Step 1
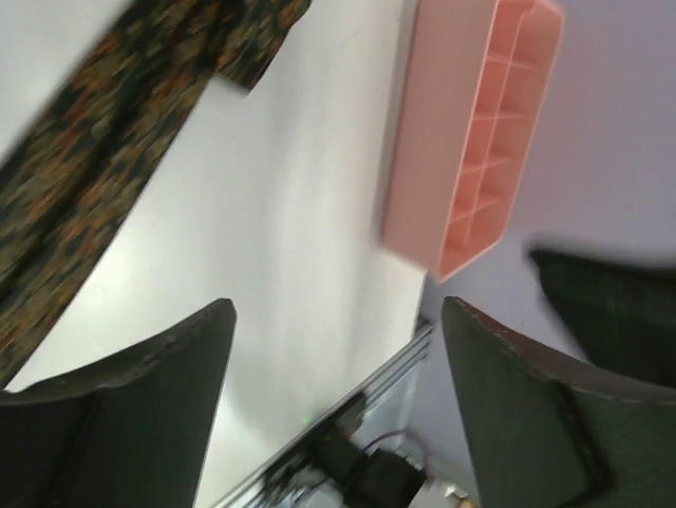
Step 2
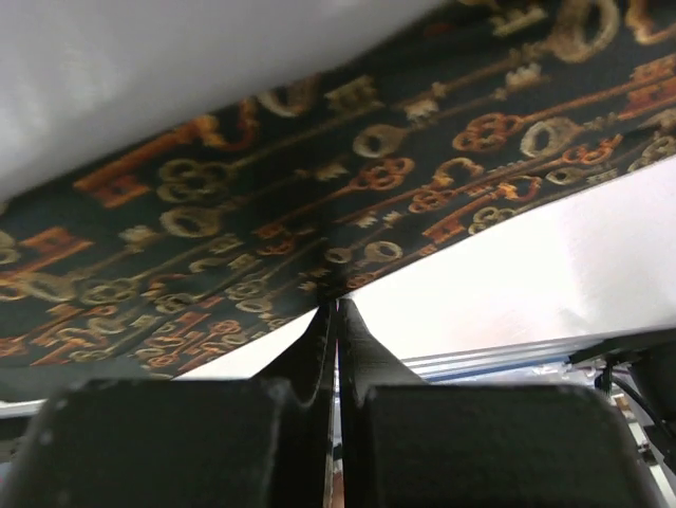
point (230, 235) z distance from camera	9.5 centimeters
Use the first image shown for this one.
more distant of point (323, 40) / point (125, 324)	point (323, 40)
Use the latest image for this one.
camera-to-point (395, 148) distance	8.2 centimeters
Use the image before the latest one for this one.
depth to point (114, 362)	8.8 centimeters
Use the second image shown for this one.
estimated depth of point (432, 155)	8.6 centimeters
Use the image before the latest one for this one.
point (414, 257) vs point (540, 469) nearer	point (540, 469)
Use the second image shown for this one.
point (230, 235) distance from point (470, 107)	5.8 centimeters
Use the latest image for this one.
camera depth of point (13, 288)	9.5 centimeters
